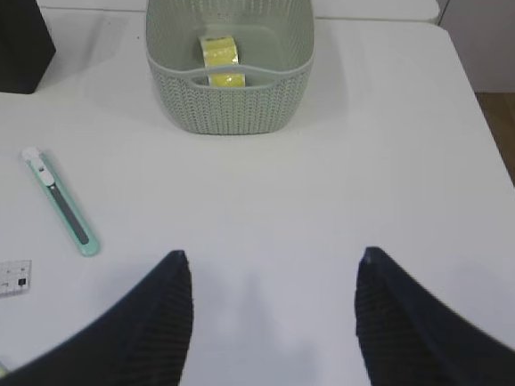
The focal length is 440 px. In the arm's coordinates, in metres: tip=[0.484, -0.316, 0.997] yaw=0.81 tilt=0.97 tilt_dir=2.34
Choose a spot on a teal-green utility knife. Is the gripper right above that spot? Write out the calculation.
Teal-green utility knife: pixel (79, 230)
Spot straight below the gripper: (248, 369)
Error right in the picture ≈ -0.139 m
Error up in the picture ≈ 0.105 m
Picture right, in the arm's axes = (cos(yaw), sin(yaw)) = (cos(0.81), sin(0.81)) = (0.689, 0.724)
Picture up, in the arm's axes = (-sin(yaw), cos(yaw)) = (-0.724, 0.689)
Move = error right × picture right + error up × picture up = -0.139 × (0.689, 0.724) + 0.105 × (-0.724, 0.689) = (-0.172, -0.028) m
Target = tip + move = (0.484, -0.316) + (-0.172, -0.028) = (0.312, -0.344) m
Distance to move = √((-0.172)² + (-0.028)²) = 0.174 m
Lined up (within 0.02 m)? 0.174 ≥ 0.02, so no
